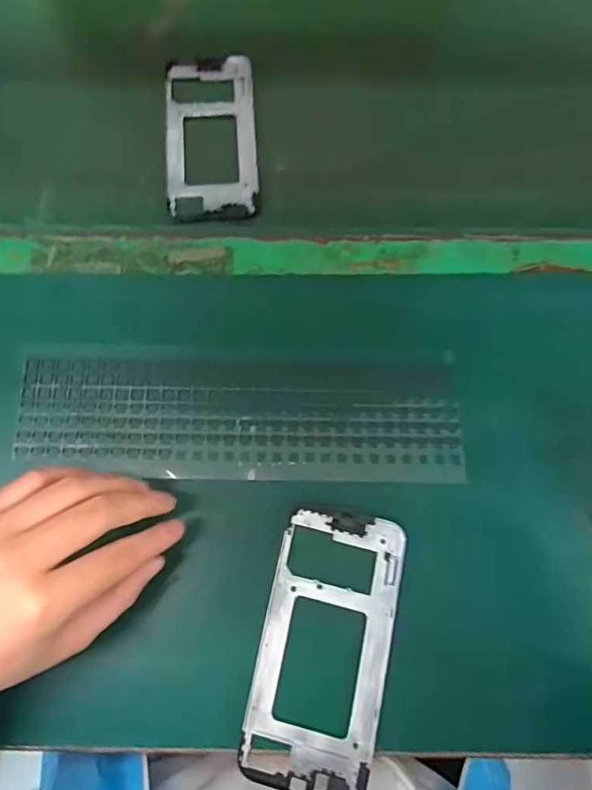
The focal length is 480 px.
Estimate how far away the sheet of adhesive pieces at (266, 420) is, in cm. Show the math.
Opposite edges: (16, 414), (461, 428)
Physical size: about 31.1 cm
Size in pixels = sqrt((461 - 16)^2 + (428 - 414)^2) = 445 px
Depth = focal length * physical size / size in pixels = 480 * 31.1 / 445 = 33.5 cm
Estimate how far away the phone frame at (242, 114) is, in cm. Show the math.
Opposite edges: (207, 61), (213, 219)
Physical size: about 13.3 cm
Size in pixels = sqrt((213 - 207)^2 + (219 - 61)^2) = 158 px
Depth = focal length * physical size / size in pixels = 480 * 13.3 / 158 = 40.4 cm
